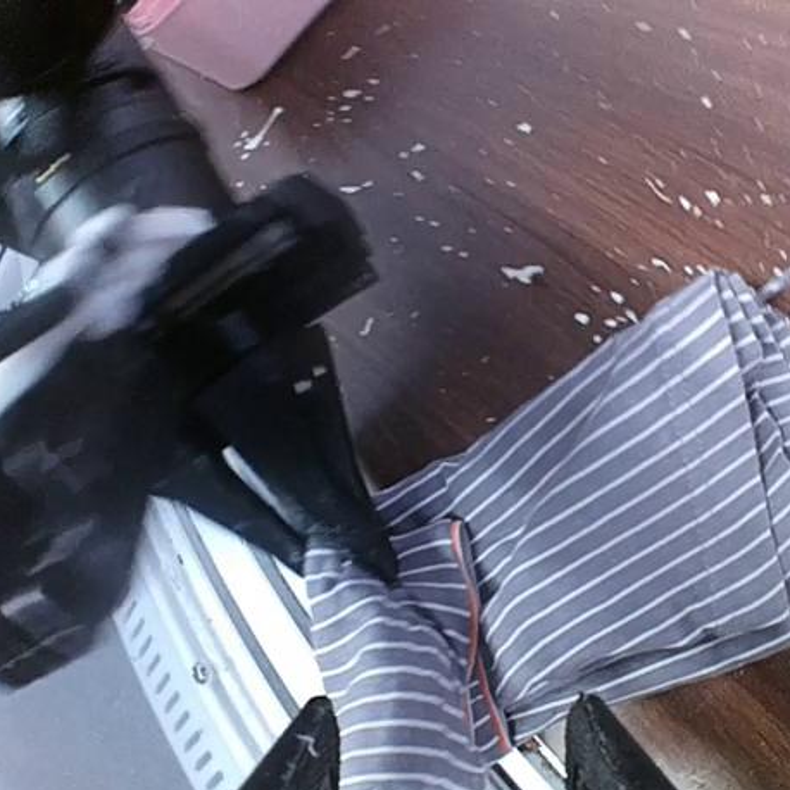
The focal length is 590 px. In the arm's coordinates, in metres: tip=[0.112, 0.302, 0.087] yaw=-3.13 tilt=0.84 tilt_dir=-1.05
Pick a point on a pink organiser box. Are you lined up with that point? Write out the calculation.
Pink organiser box: at (230, 42)
Spot straight below the gripper: (555, 675)
Error right in the picture ~ -0.161 m
Error up in the picture ~ 0.325 m
Picture right, in the arm's axes = (cos(yaw), sin(yaw)) = (cos(-3.13), sin(-3.13)) = (-1.000, -0.012)
Picture up, in the arm's axes = (-sin(yaw), cos(yaw)) = (0.012, -1.000)
Move = error right * picture right + error up * picture up = -0.161 * (-1.000, -0.012) + 0.325 * (0.012, -1.000) = (0.165, -0.323) m
Target = tip + move = (0.112, 0.302) + (0.165, -0.323) = (0.277, -0.021) m
Length of the move = sqrt(0.165**2 + (-0.323)**2) = 0.363 m
Lined up (within 0.02 m)? 0.363 >= 0.02, so no
